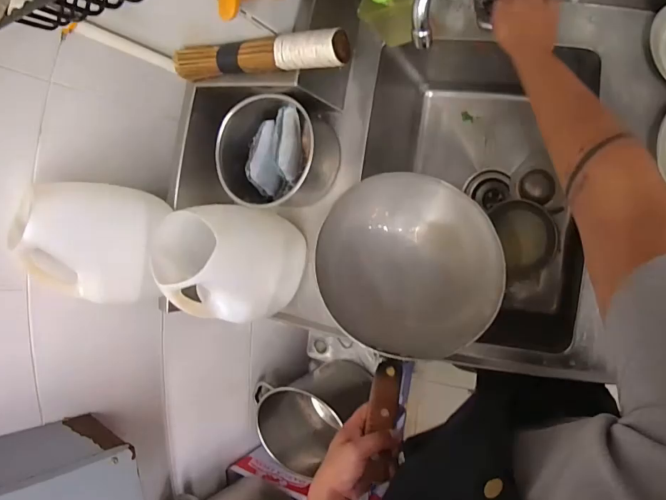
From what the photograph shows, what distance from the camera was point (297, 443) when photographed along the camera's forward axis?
1158mm

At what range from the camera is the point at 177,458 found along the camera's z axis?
928mm

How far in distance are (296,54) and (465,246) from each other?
37.5 cm

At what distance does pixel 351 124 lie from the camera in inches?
26.99

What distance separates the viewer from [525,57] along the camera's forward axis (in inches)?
16.43

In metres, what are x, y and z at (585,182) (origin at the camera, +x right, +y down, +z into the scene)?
(0.223, -0.056, 0.343)

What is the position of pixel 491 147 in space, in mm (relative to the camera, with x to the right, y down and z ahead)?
(320, -207, 835)

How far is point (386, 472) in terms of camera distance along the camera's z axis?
0.499 meters

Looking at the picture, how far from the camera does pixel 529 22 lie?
1.404 ft

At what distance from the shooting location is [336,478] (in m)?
0.476

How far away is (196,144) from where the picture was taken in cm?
67.5

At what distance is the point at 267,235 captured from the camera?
623 mm

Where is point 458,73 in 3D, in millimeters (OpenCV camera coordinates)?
(254, -367, 839)
